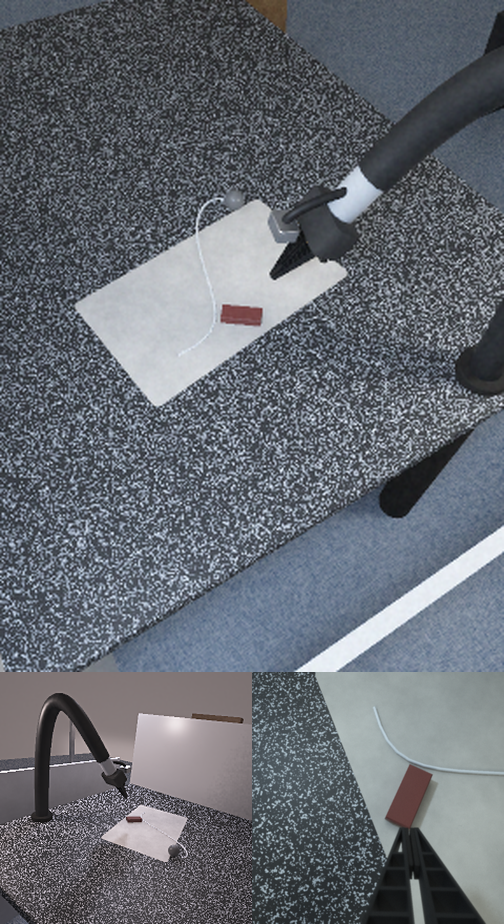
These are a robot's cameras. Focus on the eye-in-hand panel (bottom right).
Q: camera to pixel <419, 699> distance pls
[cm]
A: 27.6cm
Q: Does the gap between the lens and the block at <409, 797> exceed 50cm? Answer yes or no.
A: No
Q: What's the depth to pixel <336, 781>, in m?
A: 0.248m
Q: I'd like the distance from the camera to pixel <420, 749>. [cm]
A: 25.9cm
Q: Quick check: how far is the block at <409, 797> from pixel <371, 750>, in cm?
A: 8.3cm
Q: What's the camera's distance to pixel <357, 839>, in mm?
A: 233mm
